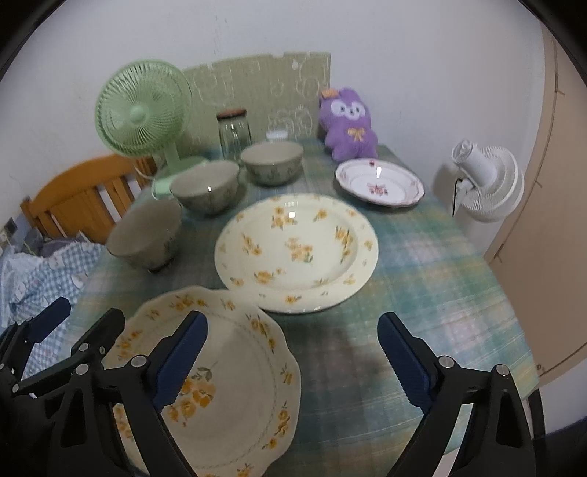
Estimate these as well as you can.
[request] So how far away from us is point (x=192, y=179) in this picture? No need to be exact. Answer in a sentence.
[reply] The z-distance from the camera to point (x=192, y=179) is 38 cm.
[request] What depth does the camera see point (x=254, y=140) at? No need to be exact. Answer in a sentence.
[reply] Point (x=254, y=140) is at a depth of 60 cm.
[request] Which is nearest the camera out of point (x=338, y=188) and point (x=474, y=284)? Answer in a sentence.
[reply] Of point (x=338, y=188) and point (x=474, y=284), the one in front from the camera's view is point (x=474, y=284).
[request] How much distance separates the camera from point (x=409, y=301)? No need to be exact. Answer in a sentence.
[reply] In this image, the depth of point (x=409, y=301) is roughly 25 cm.
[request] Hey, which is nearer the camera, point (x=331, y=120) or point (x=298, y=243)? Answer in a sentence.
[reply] Of point (x=331, y=120) and point (x=298, y=243), the shallower in depth is point (x=298, y=243).
